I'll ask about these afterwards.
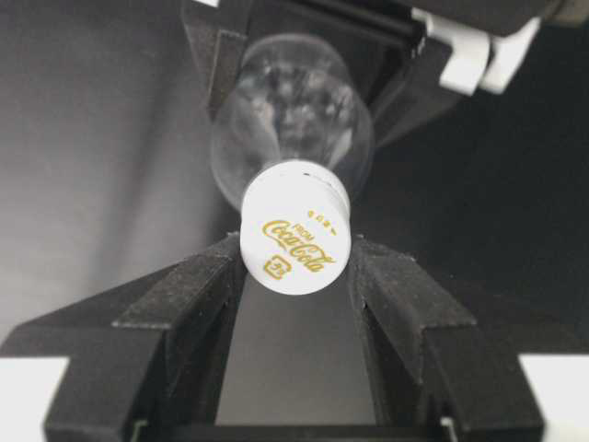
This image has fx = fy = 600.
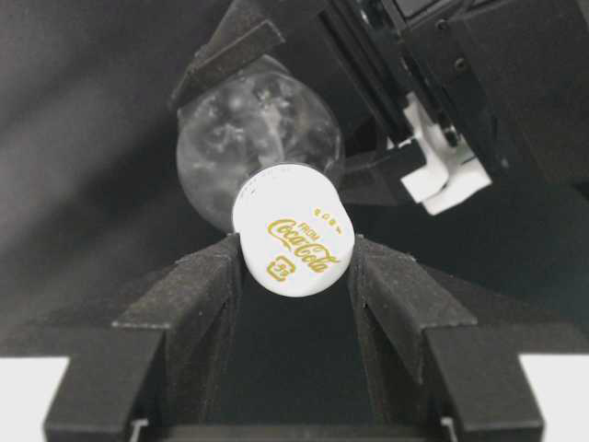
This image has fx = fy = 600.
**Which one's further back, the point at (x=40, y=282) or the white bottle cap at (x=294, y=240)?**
The point at (x=40, y=282).

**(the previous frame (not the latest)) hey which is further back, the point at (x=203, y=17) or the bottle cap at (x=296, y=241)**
The point at (x=203, y=17).

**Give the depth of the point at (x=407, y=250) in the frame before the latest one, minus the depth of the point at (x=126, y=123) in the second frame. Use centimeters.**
5 centimetres.

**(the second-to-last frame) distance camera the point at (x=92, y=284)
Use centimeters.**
41 centimetres.

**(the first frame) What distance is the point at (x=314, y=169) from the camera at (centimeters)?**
19 centimetres.

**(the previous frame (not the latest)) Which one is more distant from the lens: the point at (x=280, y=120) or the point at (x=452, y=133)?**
The point at (x=452, y=133).

